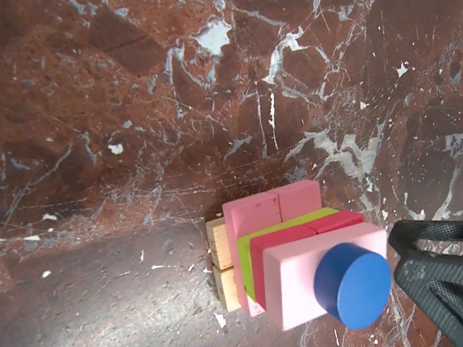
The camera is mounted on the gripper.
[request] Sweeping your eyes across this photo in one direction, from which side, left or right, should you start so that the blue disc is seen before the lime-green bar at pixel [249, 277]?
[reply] right
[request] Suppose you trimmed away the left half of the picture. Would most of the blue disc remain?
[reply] yes
